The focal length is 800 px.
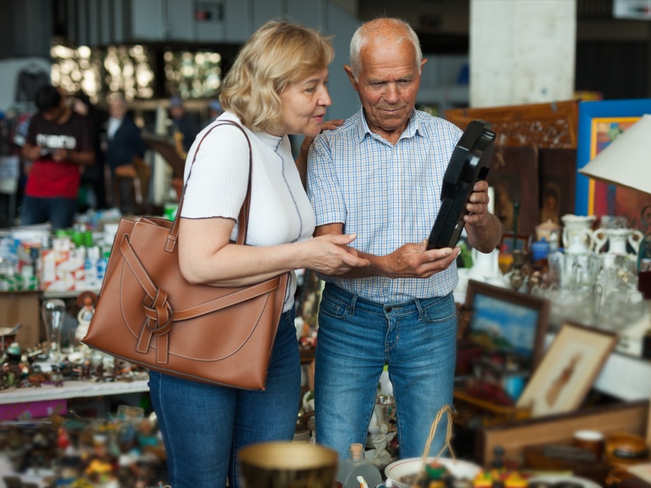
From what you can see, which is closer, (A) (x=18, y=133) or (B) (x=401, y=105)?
(B) (x=401, y=105)

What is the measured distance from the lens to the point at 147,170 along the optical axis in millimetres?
7027

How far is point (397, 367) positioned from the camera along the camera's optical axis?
2.03 meters

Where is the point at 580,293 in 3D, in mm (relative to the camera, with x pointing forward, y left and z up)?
(1415, -452, -88)

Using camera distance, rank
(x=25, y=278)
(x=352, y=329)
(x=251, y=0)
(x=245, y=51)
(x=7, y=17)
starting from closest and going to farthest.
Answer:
(x=245, y=51) < (x=352, y=329) < (x=25, y=278) < (x=251, y=0) < (x=7, y=17)

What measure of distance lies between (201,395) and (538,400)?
0.78 meters

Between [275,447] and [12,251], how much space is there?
4197mm

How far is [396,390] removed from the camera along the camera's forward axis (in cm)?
208

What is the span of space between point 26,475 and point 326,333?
0.84 meters

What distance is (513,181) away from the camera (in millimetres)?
3581

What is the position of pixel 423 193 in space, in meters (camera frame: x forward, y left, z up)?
(1.97, -0.24, 0.13)

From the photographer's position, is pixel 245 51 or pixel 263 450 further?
pixel 245 51

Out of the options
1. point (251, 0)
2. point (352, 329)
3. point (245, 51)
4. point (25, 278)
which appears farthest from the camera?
point (251, 0)

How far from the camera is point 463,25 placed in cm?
1454

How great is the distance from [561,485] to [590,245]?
2.13 meters

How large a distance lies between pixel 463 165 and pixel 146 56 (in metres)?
10.1

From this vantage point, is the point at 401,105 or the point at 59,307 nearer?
the point at 401,105

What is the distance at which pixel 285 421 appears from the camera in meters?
1.82

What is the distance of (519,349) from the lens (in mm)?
1228

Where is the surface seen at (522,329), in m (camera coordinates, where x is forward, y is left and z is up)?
(1.24, -0.31, -0.13)

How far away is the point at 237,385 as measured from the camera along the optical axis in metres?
1.64

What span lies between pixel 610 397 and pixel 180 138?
6268mm

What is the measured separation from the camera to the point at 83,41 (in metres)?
11.9
